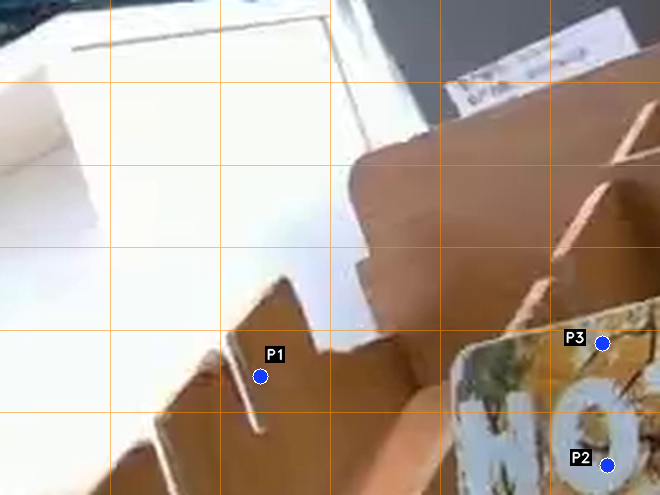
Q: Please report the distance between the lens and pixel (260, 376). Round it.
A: Measured from the camera, pixel (260, 376) is 23 cm away.
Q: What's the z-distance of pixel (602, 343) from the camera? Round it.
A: In this image, the depth of pixel (602, 343) is roughly 9 cm.
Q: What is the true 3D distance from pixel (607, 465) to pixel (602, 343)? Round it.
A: The real-world distance between pixel (607, 465) and pixel (602, 343) is approximately 1 cm.
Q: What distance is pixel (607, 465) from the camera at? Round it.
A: The range from the camera to pixel (607, 465) is 9 cm.
